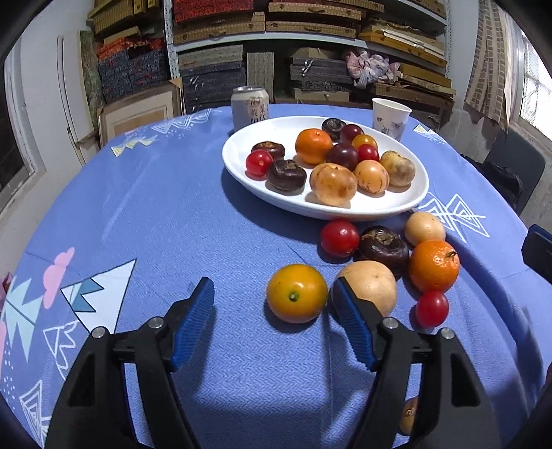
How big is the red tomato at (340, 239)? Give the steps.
Actual size ≈ 2.8 cm
Opposite edges: (340, 220), (340, 257)
Size in the image = 257 - 220 = 37 px
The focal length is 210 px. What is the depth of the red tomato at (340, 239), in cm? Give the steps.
Depth = focal length × actual size / size in the image = 210 × 2.8 / 37 = 15.9 cm
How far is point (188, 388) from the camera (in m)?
0.096
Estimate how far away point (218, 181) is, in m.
0.247
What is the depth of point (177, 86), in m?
0.918
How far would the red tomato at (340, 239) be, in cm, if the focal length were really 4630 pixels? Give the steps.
Depth = focal length × actual size / size in the image = 4630 × 2.8 / 37 = 350.4 cm
